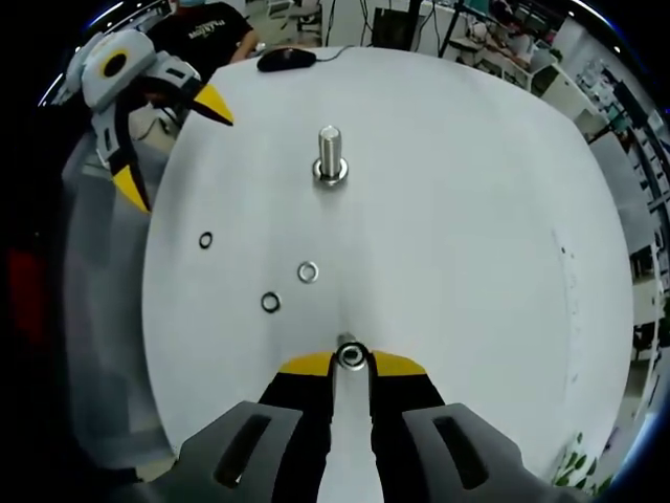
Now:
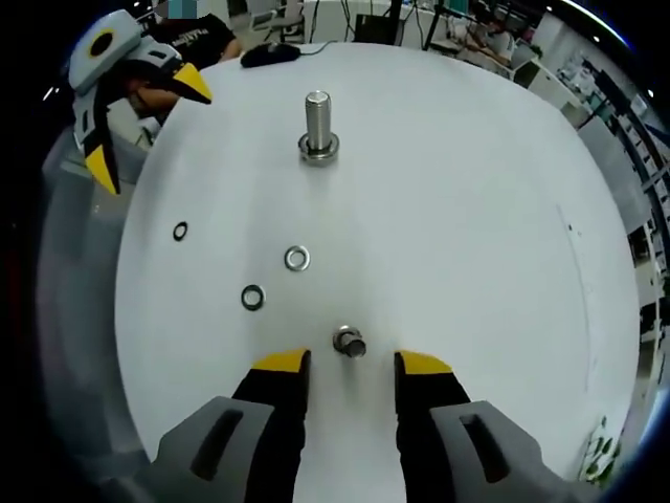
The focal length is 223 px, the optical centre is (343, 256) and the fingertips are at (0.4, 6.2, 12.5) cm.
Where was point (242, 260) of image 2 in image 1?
[261, 270]
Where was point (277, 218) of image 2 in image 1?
[292, 235]
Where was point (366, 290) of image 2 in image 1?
[367, 303]
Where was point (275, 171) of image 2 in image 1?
[290, 191]
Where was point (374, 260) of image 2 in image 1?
[374, 277]
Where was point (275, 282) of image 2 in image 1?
[289, 291]
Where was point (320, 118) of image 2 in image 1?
[332, 152]
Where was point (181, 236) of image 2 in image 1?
[207, 245]
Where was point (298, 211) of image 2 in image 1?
[310, 230]
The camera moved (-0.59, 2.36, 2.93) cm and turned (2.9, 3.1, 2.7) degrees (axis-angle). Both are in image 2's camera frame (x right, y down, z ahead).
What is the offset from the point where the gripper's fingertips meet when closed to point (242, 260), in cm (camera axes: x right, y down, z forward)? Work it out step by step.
Match in image 1: (261, 270)
Lens distortion: small
Corrected for the turn = (261, 270) rotated by (-2.9, -3.1, -2.7) degrees = (248, 286)
Shift in y = 286 - 260 = 26 px
Pixels from centre = 286 - 256 = 30 px
Depth = (focal length * move down - pixels from centre * move ahead) / shift = (223 * 2.36 - 30 * 2.93) / 26 = (526.28 - 87.9) / 26 = 438.38 / 26 = 16.9 cm
Right of the camera ~ -8.2 cm
Down from the camera ~ 0.3 cm
From the fingertips = (right, down, depth) - fingertips = (-8.2, 0.3, 16.9) - (0.4, 6.2, 12.5) = (-8.6, -5.9, 4.4) cm
Between the fingers? no
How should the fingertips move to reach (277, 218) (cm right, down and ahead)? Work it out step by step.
Match in image 1: (292, 235)
Lens distortion: small
Corrected for the turn = (292, 235) rotated by (-2.9, -3.1, -2.7) degrees = (279, 249)
Shift in y = 249 - 218 = 31 px
Pixels from centre = 249 - 256 = -7 px
Depth = (focal length * move down - pixels from centre * move ahead) / shift = (223 * 2.36 - (-7) * 2.93) / 31 = (526.28 - (-20.51)) / 31 = 546.79 / 31 = 17.6 cm
Right of the camera ~ -5.3 cm
Down from the camera ~ -3.2 cm
From the fingertips = (right, down, depth) - fingertips = (-5.3, -3.2, 17.6) - (0.4, 6.2, 12.5) = (-5.7, -9.4, 5.1) cm
Between the fingers? no
